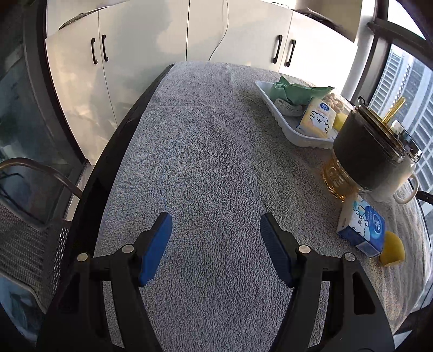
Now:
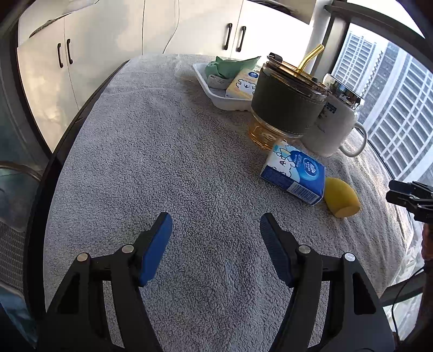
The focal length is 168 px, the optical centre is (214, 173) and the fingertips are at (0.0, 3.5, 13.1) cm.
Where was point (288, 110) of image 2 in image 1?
[372, 168]
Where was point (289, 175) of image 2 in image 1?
[363, 235]
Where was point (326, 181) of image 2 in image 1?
[385, 237]
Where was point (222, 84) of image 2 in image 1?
[290, 111]
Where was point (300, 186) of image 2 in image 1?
[368, 243]
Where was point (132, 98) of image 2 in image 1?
[191, 115]
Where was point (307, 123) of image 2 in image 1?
[382, 183]
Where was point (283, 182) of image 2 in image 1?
[355, 240]
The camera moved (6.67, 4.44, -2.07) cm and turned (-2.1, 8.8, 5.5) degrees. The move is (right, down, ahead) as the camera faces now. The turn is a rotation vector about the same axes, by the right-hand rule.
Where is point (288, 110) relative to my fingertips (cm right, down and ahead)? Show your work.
Match in image 1: (372, 168)
Lens distortion: too large to triangulate
Depth by eye ≈ 15.8 cm
Right of the camera ≈ 7.9 cm
Down from the camera ≈ -6.7 cm
Offset = (right, down, depth) - fingertips = (7.9, -6.7, 15.8) - (0.0, 3.5, 13.1) = (7.9, -10.2, 2.7) cm
Would closing now pinch that exact spot? no
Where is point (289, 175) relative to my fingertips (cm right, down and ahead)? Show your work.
Match in image 1: (363, 235)
Lens distortion: too large to triangulate
Depth by eye ≈ 16.1 cm
Right of the camera ≈ 7.7 cm
Down from the camera ≈ 0.2 cm
Offset = (right, down, depth) - fingertips = (7.7, 0.2, 16.1) - (0.0, 3.5, 13.1) = (7.7, -3.3, 3.0) cm
Would closing now pinch that exact spot? no
